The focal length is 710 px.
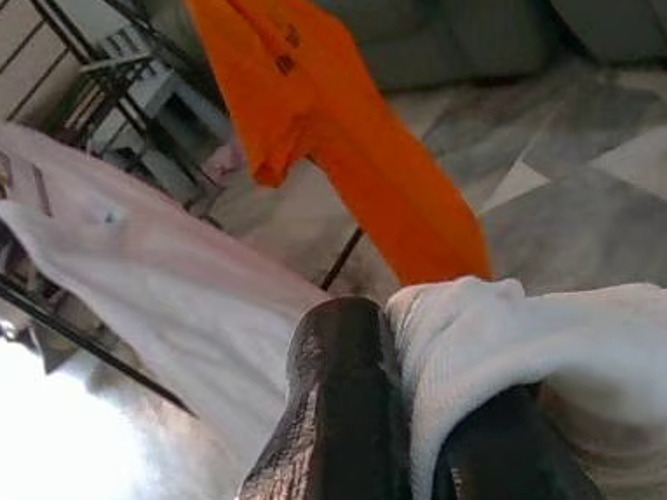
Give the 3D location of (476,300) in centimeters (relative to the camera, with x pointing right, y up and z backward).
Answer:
(1.6, -0.6, -7.8)

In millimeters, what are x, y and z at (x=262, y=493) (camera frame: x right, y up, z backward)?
(-6, -22, -62)

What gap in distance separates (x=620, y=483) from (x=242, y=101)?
2.368 feet

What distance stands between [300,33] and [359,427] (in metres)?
0.877

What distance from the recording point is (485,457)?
0.059 m

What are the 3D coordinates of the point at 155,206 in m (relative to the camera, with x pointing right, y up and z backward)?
(-0.195, 0.047, -0.785)

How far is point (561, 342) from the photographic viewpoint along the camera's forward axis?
7.0cm

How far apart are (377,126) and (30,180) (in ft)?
1.372

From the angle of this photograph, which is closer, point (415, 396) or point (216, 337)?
point (415, 396)

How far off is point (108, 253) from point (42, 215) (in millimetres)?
77

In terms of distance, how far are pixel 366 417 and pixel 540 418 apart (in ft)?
0.054

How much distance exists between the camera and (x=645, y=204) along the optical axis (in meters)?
1.098

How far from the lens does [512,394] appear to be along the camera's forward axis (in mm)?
66

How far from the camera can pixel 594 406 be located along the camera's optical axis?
0.235 ft

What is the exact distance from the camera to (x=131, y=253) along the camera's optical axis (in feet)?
2.391

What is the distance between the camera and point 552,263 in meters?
1.134

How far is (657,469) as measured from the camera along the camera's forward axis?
7.5cm

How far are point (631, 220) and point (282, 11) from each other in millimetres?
617

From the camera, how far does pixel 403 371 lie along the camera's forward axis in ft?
0.239
